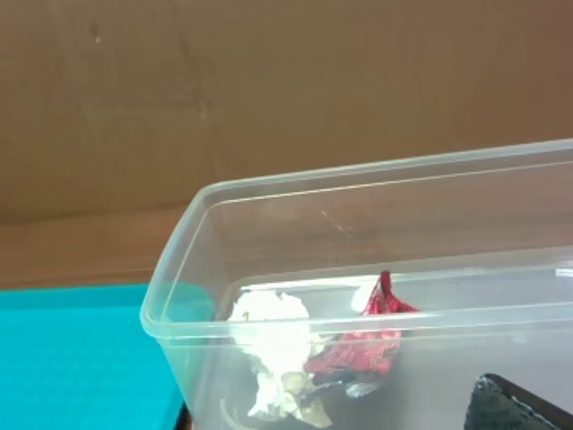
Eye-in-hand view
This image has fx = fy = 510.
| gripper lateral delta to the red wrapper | Right: 0.068 m. |
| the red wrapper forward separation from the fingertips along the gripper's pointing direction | 0.129 m. |
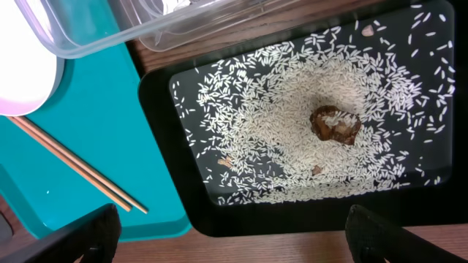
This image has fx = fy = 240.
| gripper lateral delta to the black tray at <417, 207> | Right: 0.175 m. |
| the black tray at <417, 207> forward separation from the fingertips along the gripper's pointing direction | 0.102 m. |
